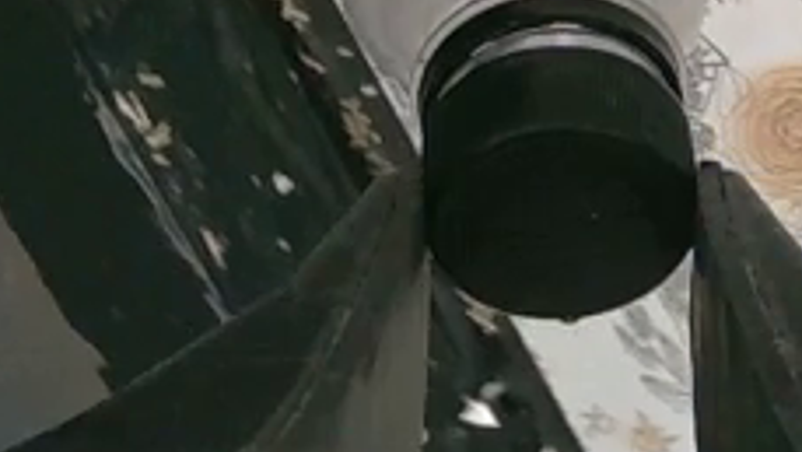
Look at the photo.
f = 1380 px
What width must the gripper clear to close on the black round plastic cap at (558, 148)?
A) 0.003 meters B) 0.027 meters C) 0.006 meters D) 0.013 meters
B) 0.027 meters
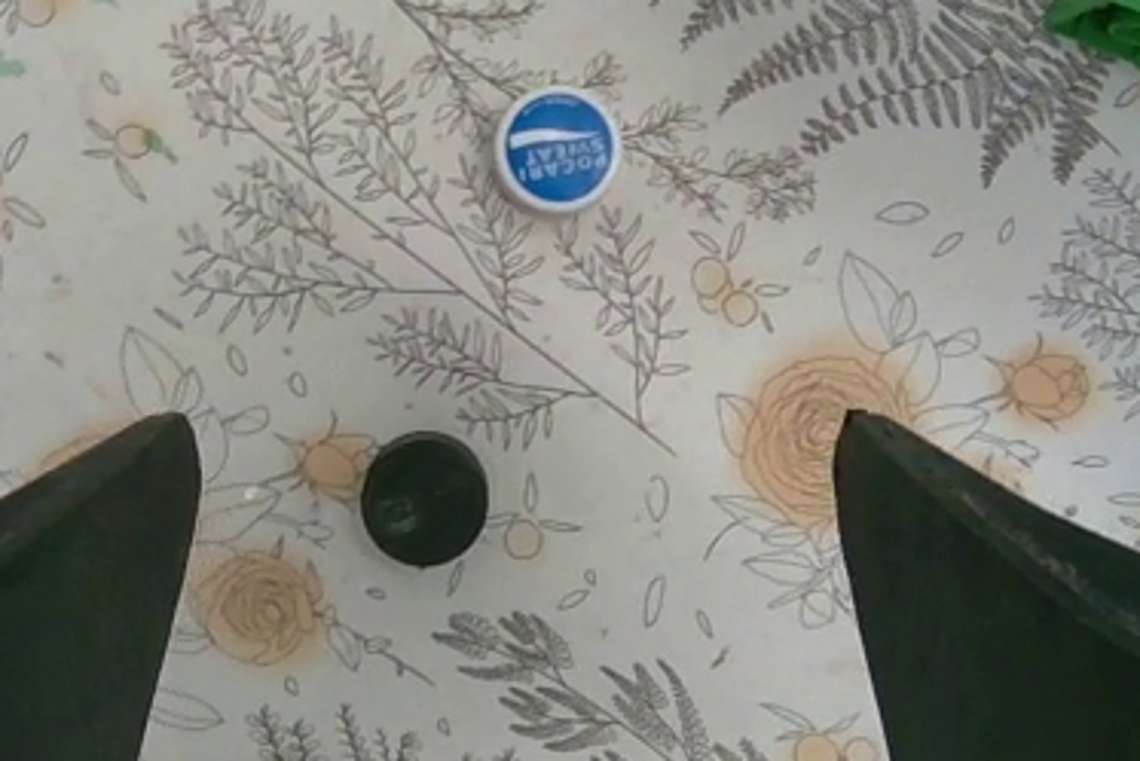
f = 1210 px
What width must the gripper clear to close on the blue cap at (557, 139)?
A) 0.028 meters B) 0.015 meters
A) 0.028 meters
